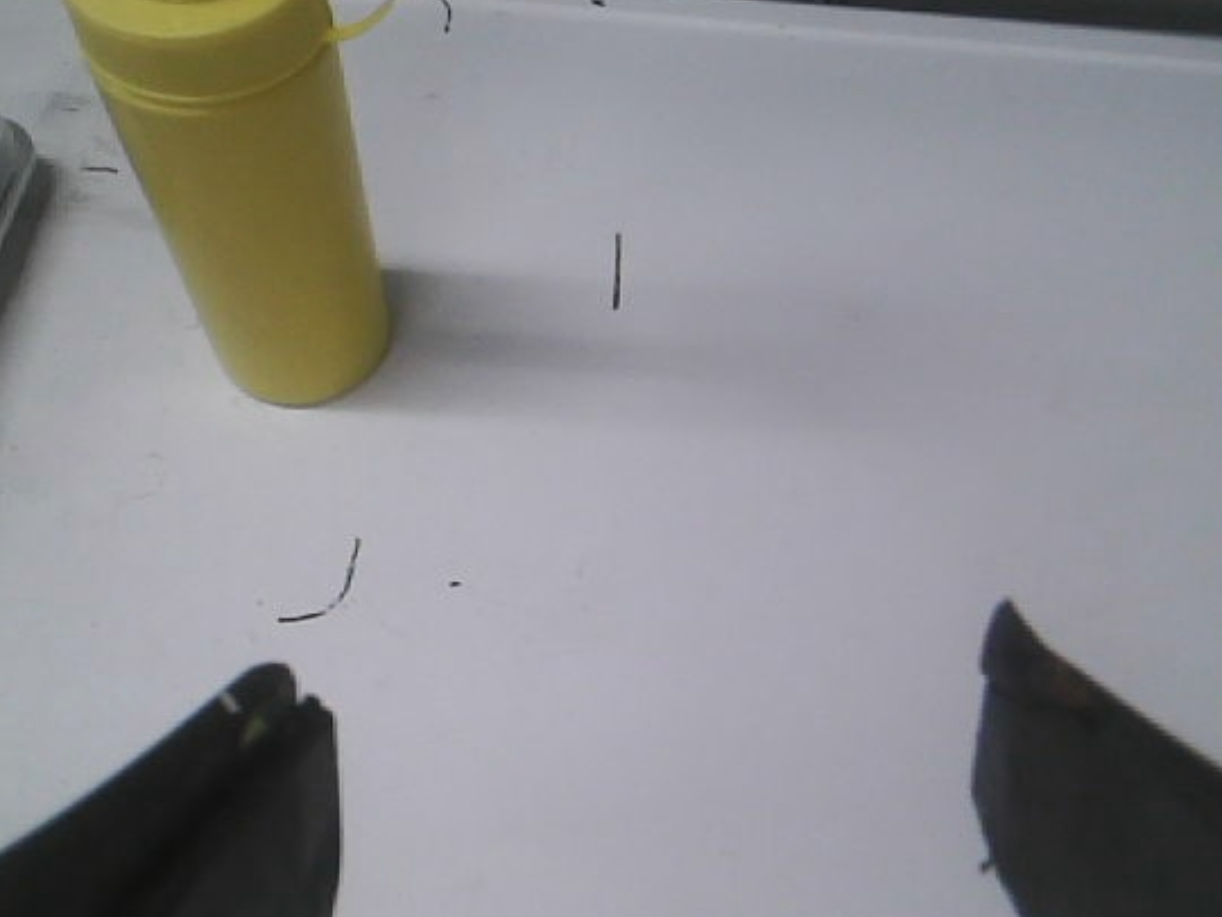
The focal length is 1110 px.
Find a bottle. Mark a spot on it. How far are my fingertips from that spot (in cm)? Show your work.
Where the fingertips would meet: pixel (655, 736), depth ≈ 11.7 cm
Bottle: pixel (198, 10), depth ≈ 26.4 cm
Forward = object depth - fingertip depth = 26.4 - 11.7 = 14.7 cm
Right of the fingertips ≈ -10.4 cm
Down from the fingertips ≈ -13.1 cm
Distance = √(forward² + right² + down²) = √(14.7² + (-10.4)² + (-13.1)²) = 22.3 cm
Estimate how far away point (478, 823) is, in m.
0.33
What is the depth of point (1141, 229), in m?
0.48
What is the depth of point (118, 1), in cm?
26.4
